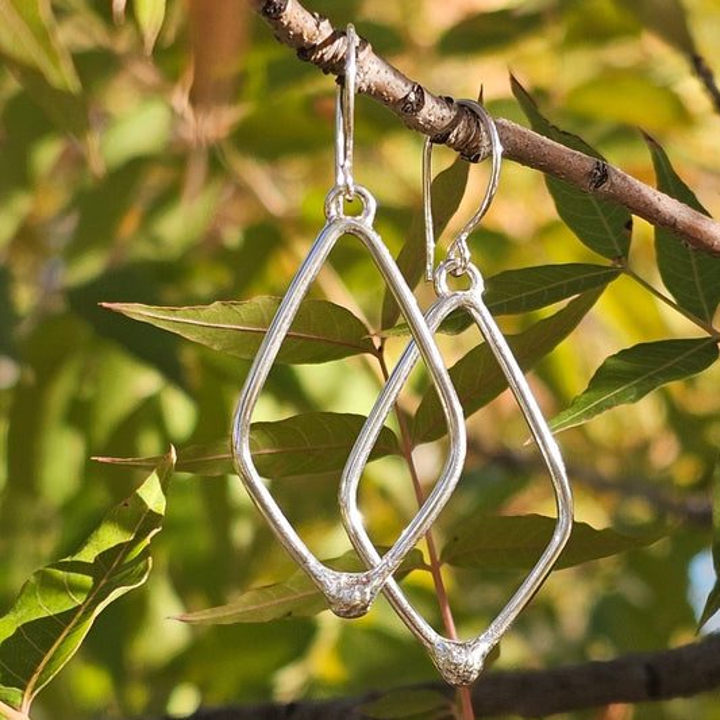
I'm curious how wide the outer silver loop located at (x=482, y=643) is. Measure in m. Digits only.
0.022

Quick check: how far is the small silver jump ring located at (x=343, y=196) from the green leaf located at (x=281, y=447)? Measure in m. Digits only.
0.027

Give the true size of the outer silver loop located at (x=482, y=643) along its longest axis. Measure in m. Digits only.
0.040

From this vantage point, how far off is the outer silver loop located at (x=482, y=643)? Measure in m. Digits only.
0.184

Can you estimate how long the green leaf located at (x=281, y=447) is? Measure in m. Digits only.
0.031

